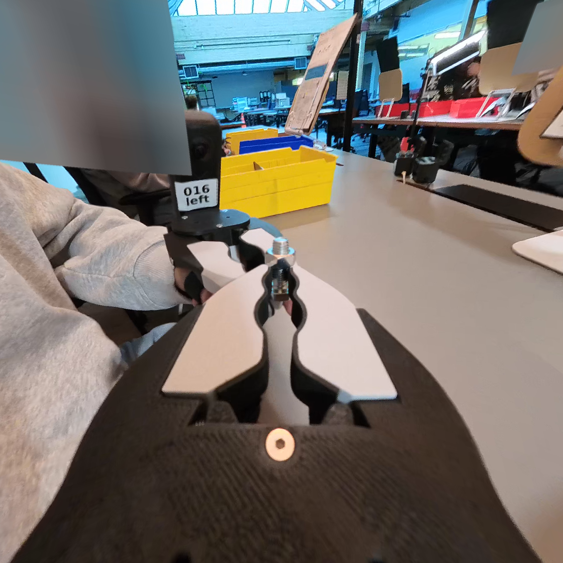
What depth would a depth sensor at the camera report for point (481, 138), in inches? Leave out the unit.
62.0
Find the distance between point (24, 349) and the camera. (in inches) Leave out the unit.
8.2
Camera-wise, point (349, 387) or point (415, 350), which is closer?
point (349, 387)
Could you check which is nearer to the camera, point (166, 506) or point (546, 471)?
point (166, 506)
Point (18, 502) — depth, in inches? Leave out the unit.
5.6
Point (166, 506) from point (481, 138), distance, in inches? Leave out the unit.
89.5
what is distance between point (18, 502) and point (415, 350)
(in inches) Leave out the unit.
12.3
